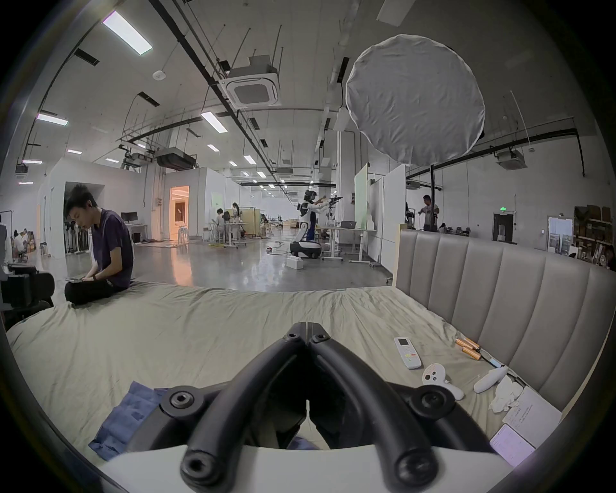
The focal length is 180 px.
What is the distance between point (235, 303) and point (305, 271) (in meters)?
2.391

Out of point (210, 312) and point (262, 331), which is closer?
point (262, 331)

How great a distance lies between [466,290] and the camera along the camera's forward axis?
1.567ft

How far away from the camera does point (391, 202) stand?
282.7cm

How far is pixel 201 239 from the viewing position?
6.266 metres

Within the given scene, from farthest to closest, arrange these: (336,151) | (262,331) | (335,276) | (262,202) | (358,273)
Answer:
1. (262,202)
2. (336,151)
3. (358,273)
4. (335,276)
5. (262,331)

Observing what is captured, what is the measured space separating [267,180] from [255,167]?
876mm

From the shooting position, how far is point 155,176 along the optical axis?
5274 millimetres

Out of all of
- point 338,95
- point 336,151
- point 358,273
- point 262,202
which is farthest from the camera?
point 262,202

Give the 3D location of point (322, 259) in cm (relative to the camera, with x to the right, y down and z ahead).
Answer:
(31.8, 28.5, 403.5)

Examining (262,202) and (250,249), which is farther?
(262,202)

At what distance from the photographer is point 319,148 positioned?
22.059ft

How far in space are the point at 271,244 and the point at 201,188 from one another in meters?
3.715

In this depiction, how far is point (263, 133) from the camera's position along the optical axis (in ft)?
20.843

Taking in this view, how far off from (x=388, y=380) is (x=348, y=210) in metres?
5.692

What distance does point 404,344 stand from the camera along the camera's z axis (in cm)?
47.5

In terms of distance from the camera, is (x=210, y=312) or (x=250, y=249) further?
(x=250, y=249)

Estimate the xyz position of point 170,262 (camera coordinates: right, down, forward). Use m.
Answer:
(-3.156, 0.352, 3.387)

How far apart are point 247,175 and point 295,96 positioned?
394.5 centimetres

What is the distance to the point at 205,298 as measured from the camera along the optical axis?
79.8cm

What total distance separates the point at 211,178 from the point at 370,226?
6.375m

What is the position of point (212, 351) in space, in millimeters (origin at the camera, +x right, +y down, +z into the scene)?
(-290, 315, 444)

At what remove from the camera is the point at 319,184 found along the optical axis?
22.838 feet
